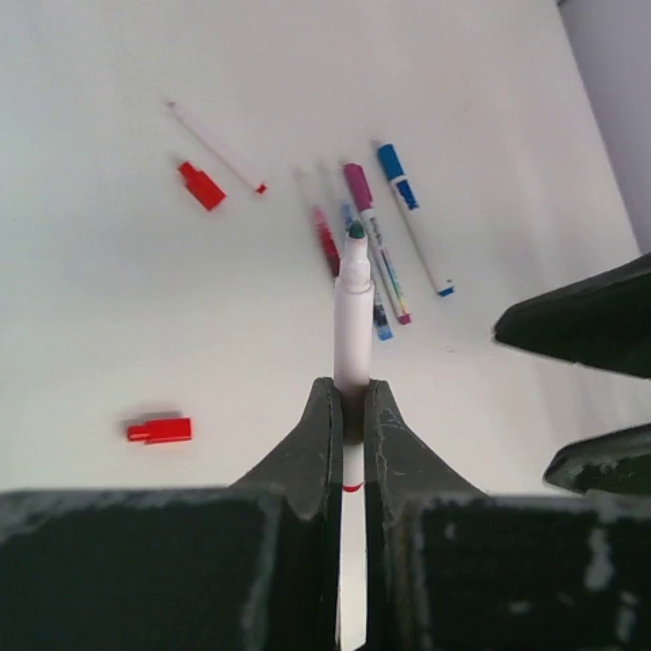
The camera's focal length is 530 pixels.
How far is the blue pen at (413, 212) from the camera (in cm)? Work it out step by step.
Physical size ≈ 14.4 cm
Edge pixels: (384, 144), (448, 294)
Size in the image = sqrt((448 - 384)^2 + (294 - 144)^2) = 163 px
Distance = focal length * physical size / size in the image = 530 * 14.4 / 163 = 46.8 cm
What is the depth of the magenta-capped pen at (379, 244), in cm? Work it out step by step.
Physical size ≈ 14.1 cm
Edge pixels: (350, 163), (407, 323)
Size in the image = sqrt((407 - 350)^2 + (323 - 163)^2) = 170 px
Distance = focal length * physical size / size in the image = 530 * 14.1 / 170 = 44.0 cm
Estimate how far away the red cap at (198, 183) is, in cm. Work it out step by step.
Physical size ≈ 3.3 cm
Edge pixels: (180, 165), (217, 203)
Size in the image = sqrt((217 - 180)^2 + (203 - 165)^2) = 53 px
Distance = focal length * physical size / size in the image = 530 * 3.3 / 53 = 33.0 cm
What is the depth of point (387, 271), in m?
0.434
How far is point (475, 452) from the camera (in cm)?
45.4
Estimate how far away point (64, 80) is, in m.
0.319
